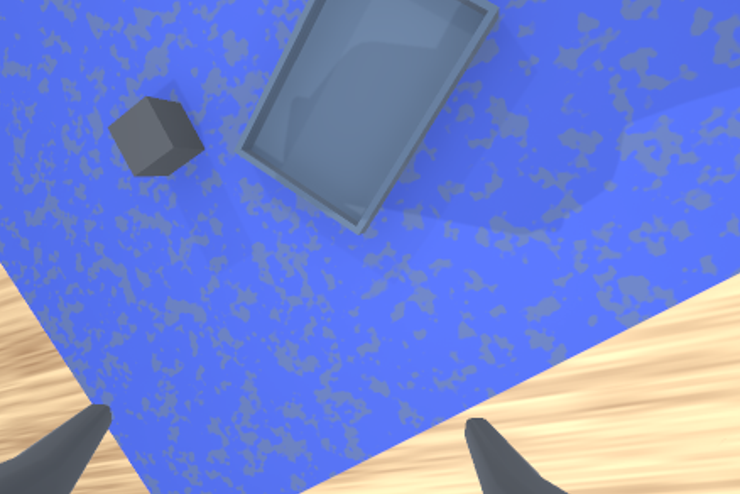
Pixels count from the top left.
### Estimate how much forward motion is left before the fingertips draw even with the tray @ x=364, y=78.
154 mm

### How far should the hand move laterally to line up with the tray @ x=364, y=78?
Right by 27 mm

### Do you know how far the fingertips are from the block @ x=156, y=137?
188 mm

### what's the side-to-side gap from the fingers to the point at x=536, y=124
Right by 108 mm

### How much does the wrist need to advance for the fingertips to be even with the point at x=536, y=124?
128 mm

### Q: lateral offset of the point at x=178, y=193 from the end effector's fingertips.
Left by 83 mm

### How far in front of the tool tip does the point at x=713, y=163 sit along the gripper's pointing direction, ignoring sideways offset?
103 mm

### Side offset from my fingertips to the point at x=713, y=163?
Right by 177 mm

